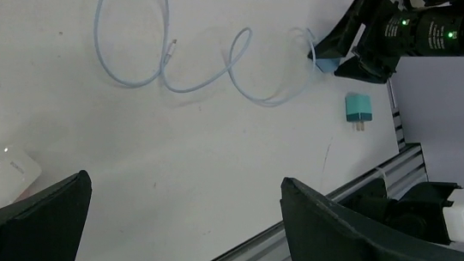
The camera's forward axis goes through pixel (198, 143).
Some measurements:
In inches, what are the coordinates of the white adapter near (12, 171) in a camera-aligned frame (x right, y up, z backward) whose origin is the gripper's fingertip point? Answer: (-4.6, 0.0, -2.7)
